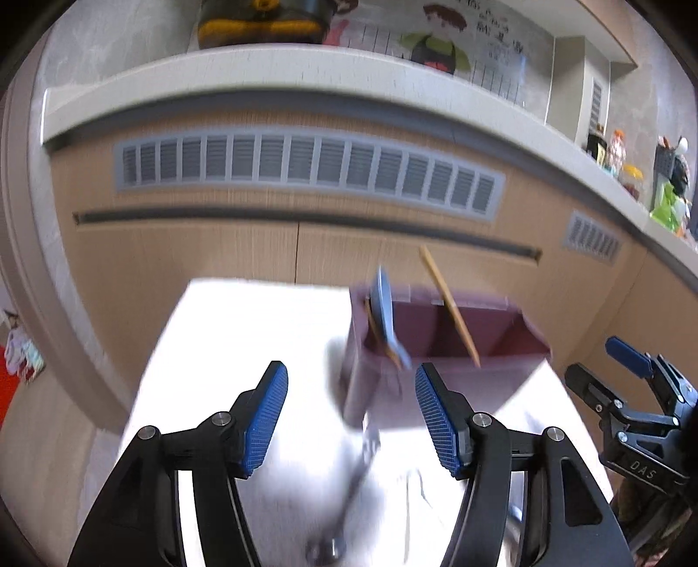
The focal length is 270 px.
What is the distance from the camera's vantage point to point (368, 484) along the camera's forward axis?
18.4 cm

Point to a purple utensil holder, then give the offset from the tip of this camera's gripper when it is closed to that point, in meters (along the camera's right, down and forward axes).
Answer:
[436, 349], offset (0.088, 0.020, 0.128)

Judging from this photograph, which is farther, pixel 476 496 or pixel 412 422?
pixel 412 422

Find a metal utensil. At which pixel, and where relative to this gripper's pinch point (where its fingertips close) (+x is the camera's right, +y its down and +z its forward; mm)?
(358,475), offset (7, 118, 58)

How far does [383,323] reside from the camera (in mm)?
198

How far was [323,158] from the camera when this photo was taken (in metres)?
0.303

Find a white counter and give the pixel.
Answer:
[261, 65]

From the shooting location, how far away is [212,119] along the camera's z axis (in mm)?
252

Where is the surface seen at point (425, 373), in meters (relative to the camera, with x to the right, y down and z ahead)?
(0.031, 0.032, 0.102)

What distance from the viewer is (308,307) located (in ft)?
1.193

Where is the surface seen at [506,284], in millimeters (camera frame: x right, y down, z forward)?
(296, -19, 446)

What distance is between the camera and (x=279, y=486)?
169 mm

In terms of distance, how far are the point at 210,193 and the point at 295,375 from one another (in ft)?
0.852

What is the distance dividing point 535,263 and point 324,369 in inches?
17.21

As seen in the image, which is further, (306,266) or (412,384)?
(306,266)

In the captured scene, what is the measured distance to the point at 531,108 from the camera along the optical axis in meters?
0.690

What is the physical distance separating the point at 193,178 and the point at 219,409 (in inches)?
11.38

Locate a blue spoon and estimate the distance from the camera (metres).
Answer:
(386,314), 0.201 metres

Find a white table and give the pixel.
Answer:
[244, 349]

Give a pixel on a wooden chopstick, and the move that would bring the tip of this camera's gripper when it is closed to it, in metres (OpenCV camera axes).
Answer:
(449, 305), offset (0.090, -0.025, 0.099)

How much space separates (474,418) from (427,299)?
0.557 ft

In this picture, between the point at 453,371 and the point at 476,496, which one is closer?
the point at 476,496

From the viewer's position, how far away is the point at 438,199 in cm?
34.7
